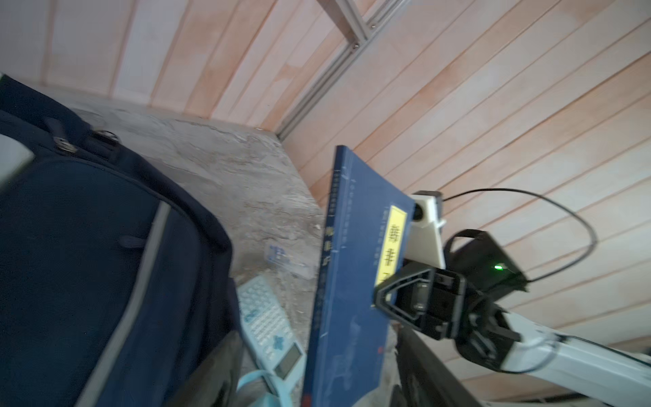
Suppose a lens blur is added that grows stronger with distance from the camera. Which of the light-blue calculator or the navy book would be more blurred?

the light-blue calculator

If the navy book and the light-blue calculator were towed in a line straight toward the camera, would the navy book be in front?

yes

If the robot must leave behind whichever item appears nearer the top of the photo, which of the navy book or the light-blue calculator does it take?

the light-blue calculator

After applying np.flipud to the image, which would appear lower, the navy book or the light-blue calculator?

the navy book

